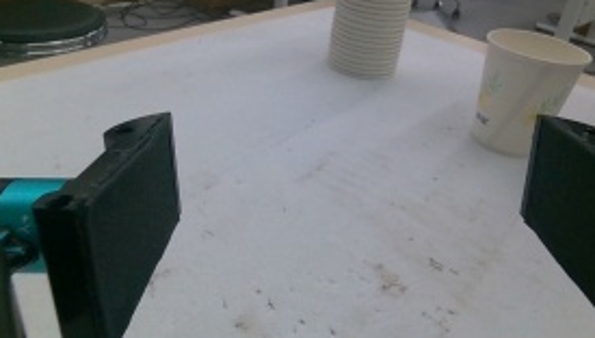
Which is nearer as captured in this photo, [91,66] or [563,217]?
[563,217]

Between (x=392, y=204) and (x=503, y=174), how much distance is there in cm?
10.1

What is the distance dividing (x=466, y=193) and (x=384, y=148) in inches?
2.69

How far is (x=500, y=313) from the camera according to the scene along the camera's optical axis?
230 mm

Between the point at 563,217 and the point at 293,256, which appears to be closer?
the point at 563,217

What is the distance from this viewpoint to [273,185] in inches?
11.64

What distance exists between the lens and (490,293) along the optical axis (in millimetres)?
239

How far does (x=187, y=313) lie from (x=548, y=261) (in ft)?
0.64

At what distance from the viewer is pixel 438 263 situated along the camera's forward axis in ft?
0.83

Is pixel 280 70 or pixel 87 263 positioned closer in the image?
pixel 87 263

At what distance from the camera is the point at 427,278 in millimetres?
243

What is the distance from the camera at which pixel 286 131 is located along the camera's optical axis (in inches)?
13.93

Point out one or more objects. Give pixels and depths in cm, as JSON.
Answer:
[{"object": "cup", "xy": [529, 92], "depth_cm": 32.4}]

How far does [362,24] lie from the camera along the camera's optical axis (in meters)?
0.42

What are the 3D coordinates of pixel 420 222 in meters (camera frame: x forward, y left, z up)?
(0.280, -0.073, -0.031)

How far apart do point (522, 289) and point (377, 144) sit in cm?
14.6

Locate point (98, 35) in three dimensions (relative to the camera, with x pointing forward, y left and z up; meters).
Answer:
(1.115, 0.476, 0.320)

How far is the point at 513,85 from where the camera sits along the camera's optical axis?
327 millimetres
